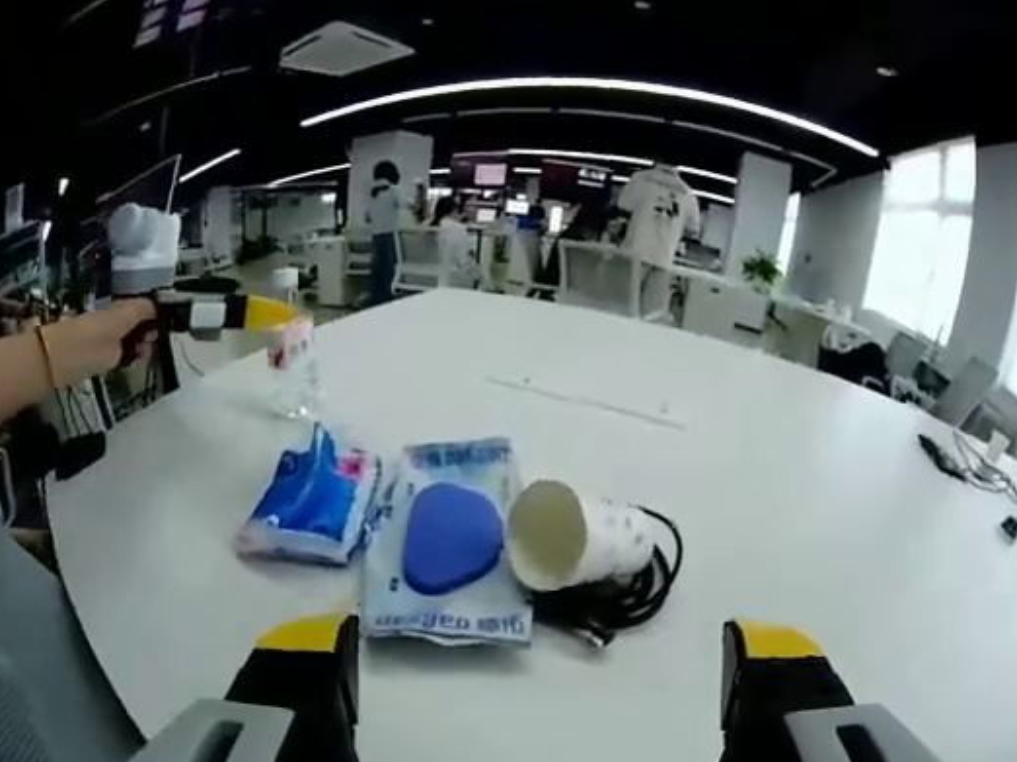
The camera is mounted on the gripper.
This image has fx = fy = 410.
<question>Roughly how long would you say the paper cup @ (569, 540) is?</question>
<answer>3.8 in</answer>
<question>Give the depth of the paper cup @ (569, 540) relative to the camera.</question>
<answer>9.0 in</answer>
<question>depth from camera for the smaller blue packet @ (310, 517)</question>
<answer>11.1 in</answer>
